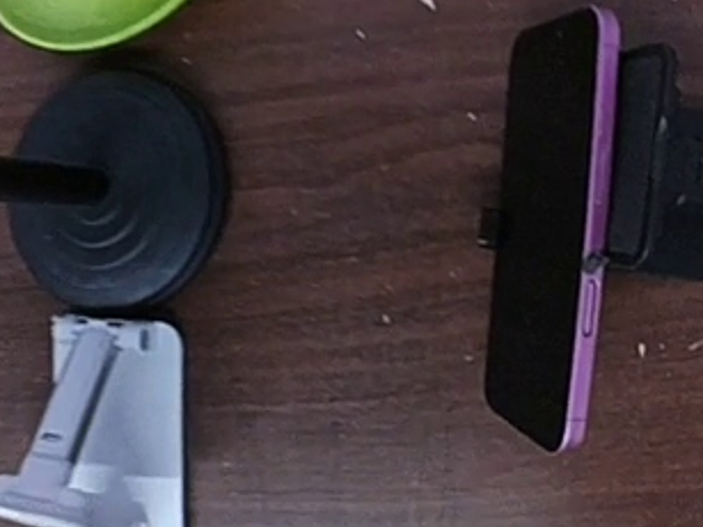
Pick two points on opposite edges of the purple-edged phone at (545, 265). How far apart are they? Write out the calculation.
Actual size: about 14.3 cm
Endpoints: (531, 439), (567, 17)
Size in pixels = sqrt((567 - 531)^2 + (439 - 17)^2) = 424 px
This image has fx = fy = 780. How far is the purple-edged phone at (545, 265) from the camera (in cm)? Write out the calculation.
Depth = focal length * actual size / size in pixels = 780 * 14.3 / 424 = 26.3 cm
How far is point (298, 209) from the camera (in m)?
0.326
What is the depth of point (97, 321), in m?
0.309
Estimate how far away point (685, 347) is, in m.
0.312
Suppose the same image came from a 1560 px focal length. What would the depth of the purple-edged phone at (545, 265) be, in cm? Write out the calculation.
Depth = focal length * actual size / size in pixels = 1560 * 14.3 / 424 = 52.6 cm
